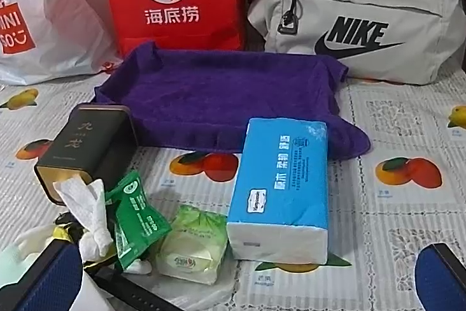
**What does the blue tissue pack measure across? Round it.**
3 inches

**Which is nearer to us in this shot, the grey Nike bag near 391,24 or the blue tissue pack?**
The blue tissue pack

